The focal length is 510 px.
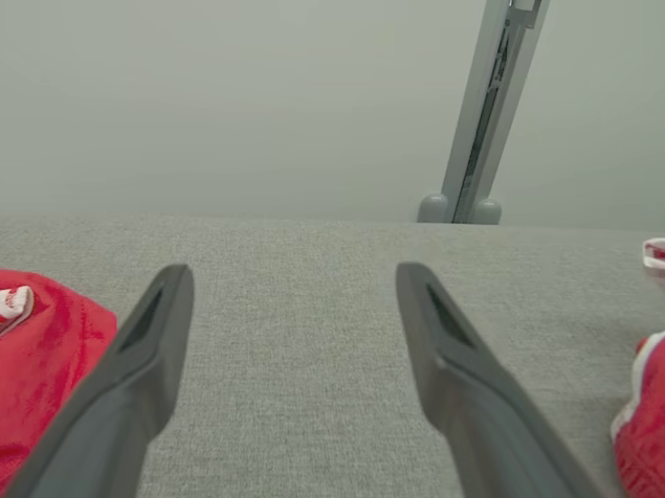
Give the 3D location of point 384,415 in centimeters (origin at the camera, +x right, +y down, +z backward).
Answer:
(2.3, 7.4, -22.8)

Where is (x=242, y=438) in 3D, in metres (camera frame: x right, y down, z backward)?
(-0.037, 0.079, -0.211)

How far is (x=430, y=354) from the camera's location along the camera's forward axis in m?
0.083

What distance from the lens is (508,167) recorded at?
2.364 ft

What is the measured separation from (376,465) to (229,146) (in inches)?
21.19

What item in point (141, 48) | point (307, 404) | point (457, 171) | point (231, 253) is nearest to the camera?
point (307, 404)

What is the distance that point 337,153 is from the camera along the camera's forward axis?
694mm

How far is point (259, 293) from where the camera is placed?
0.300m

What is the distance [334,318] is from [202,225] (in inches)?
5.77

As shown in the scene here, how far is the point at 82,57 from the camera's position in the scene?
0.592 meters

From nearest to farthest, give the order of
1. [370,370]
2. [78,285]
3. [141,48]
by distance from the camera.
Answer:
[370,370]
[78,285]
[141,48]

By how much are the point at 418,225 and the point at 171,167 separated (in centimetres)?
40.6

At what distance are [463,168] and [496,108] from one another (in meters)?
0.092

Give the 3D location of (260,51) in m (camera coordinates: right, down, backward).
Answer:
(-0.087, -0.238, -0.611)

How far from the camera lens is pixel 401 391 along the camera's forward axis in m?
0.241

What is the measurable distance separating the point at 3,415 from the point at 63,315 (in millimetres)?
60

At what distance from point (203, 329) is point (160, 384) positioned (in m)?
0.194

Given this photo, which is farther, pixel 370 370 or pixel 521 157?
pixel 521 157

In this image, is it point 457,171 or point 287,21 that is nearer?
point 287,21

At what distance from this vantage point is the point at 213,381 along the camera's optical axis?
0.236 meters

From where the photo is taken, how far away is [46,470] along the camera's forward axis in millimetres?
60

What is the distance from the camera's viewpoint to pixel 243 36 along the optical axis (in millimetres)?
600

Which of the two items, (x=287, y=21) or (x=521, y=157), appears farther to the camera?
(x=521, y=157)
